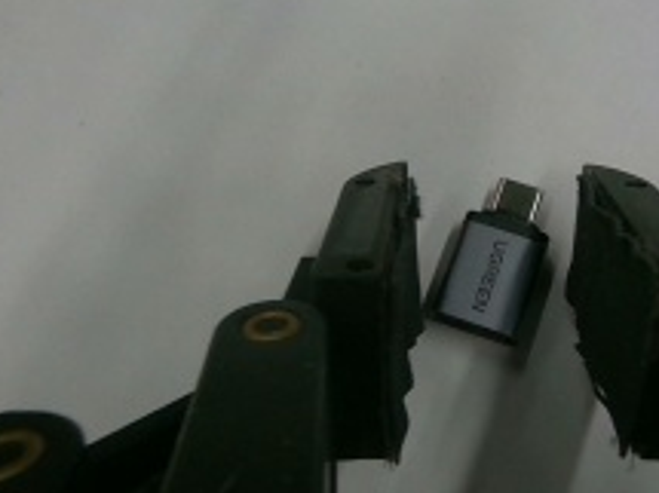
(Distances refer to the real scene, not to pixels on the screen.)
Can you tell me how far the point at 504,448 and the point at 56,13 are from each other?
12.2cm

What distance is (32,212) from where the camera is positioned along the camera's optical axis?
0.129 metres

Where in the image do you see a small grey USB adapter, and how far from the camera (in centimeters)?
(488, 277), 10.3 centimeters

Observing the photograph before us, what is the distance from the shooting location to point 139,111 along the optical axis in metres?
0.132

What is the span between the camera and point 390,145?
4.77 inches

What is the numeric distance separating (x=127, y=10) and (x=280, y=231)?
0.199ft

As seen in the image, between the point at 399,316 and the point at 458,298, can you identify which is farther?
the point at 458,298

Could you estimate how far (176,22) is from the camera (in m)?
0.138

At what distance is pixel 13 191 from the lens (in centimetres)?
13.1

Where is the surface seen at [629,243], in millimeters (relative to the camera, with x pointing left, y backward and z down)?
(-35, -73, 0)

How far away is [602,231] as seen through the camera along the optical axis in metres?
0.081

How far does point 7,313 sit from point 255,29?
6.8cm

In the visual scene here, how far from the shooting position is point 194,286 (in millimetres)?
119

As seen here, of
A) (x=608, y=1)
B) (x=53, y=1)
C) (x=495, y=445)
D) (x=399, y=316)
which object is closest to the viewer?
(x=399, y=316)

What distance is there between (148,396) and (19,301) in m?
0.029

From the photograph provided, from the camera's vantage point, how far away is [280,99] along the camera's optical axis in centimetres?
12.8

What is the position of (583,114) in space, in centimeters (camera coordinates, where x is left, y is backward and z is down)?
(-4.7, -11.7, -2.4)

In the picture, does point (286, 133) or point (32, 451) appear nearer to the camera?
point (32, 451)
